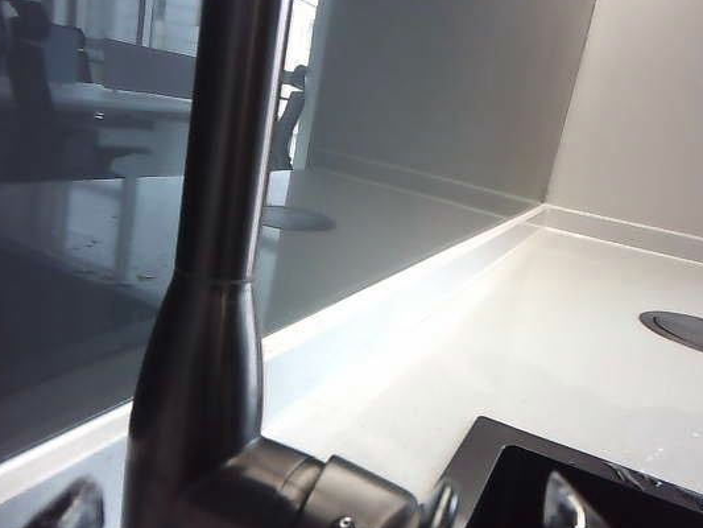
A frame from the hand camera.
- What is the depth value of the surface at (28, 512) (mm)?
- The camera is 221 millimeters from the surface at (28, 512).
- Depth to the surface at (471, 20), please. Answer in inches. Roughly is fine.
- Approximately 24 inches.
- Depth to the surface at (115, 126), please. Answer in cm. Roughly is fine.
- Somewhere near 25 centimeters.
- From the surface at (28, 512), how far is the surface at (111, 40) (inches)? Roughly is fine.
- ~7 inches
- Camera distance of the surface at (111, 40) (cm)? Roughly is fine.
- 24 centimeters or so.
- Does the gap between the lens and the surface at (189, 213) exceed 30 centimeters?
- No.
